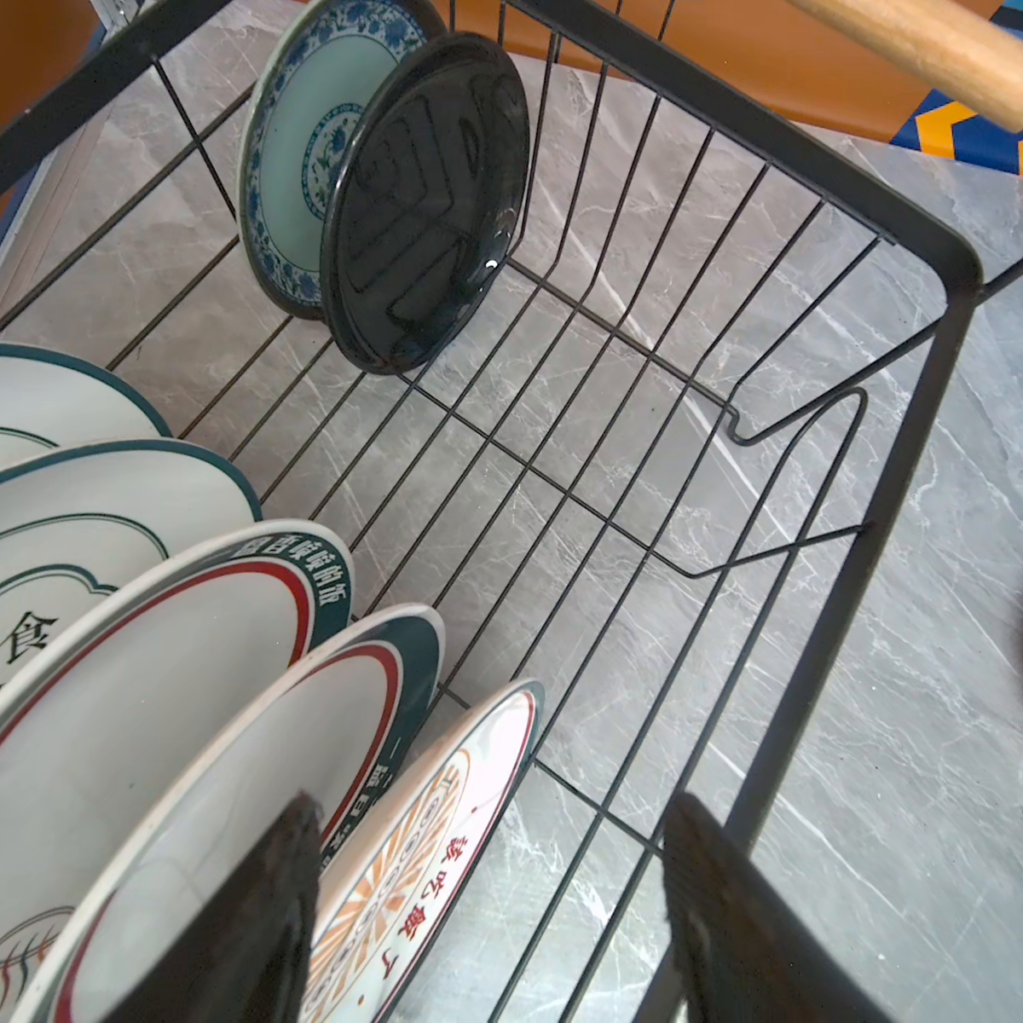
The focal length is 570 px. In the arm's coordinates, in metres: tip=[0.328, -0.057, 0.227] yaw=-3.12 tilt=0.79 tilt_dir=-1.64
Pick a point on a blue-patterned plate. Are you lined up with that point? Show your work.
Blue-patterned plate: at (347, 40)
Going straight down, the gripper lands at: (459, 767)
Error right in the picture ≈ -0.056 m
Error up in the picture ≈ 0.284 m
Picture right, in the arm's axes = (cos(yaw), sin(yaw)) = (cos(-3.12), sin(-3.12)) = (-1.000, -0.022)
Picture up, in the arm's axes = (-sin(yaw), cos(yaw)) = (0.022, -1.000)
Move = error right · picture right + error up · picture up = -0.056 · (-1.000, -0.022) + 0.284 · (0.022, -1.000) = (0.062, -0.283) m
New position = tip + move = (0.328, -0.057) + (0.062, -0.283) = (0.390, -0.340) m
Distance to move = √(0.062² + (-0.283)²) = 0.290 m
Lined up (within 0.02 m)? 0.290 ≥ 0.02, so no
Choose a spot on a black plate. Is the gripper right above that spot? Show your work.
Black plate: at (432, 179)
Going straight down, the gripper lands at: (459, 767)
Error right in the picture ≈ -0.017 m
Error up in the picture ≈ 0.242 m
Picture right, in the arm's axes = (cos(yaw), sin(yaw)) = (cos(-3.12), sin(-3.12)) = (-1.000, -0.022)
Picture up, in the arm's axes = (-sin(yaw), cos(yaw)) = (0.022, -1.000)
Move = error right · picture right + error up · picture up = -0.017 · (-1.000, -0.022) + 0.242 · (0.022, -1.000) = (0.022, -0.242) m
New position = tip + move = (0.328, -0.057) + (0.022, -0.242) = (0.350, -0.299) m
Distance to move = √(0.022² + (-0.242)²) = 0.243 m
Lined up (within 0.02 m)? 0.243 ≥ 0.02, so no
